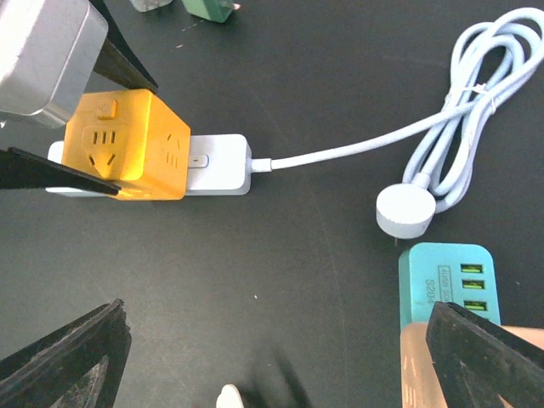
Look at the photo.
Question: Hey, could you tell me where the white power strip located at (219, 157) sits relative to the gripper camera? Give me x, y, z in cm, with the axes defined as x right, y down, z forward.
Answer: (-3.8, -3.7, 25.7)

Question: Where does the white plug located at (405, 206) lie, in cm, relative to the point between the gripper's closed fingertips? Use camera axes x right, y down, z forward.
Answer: (8.8, -3.3, 12.5)

